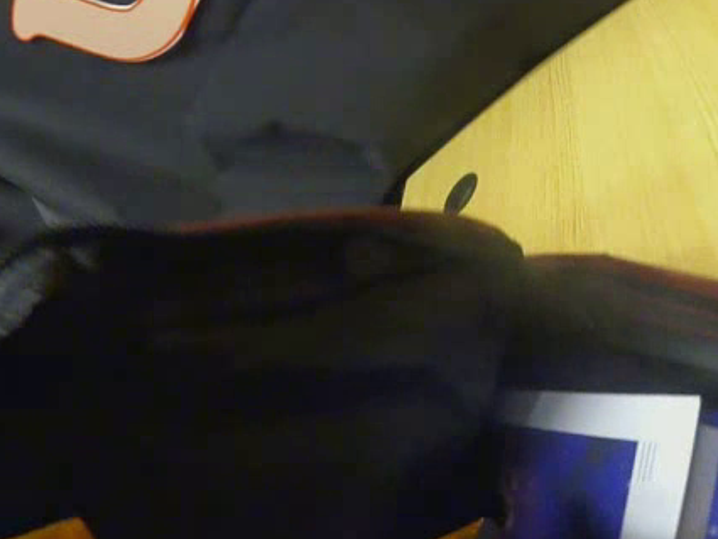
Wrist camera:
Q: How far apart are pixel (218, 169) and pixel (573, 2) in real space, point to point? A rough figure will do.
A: 0.44 m
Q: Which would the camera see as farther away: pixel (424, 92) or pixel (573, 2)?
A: pixel (424, 92)
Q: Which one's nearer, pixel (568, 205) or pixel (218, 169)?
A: pixel (568, 205)
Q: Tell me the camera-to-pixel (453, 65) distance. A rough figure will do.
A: 0.54 m
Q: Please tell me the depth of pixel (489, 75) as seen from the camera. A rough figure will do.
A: 0.55 m
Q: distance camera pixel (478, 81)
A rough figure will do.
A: 0.56 m
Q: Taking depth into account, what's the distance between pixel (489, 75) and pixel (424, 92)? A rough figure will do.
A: 0.07 m
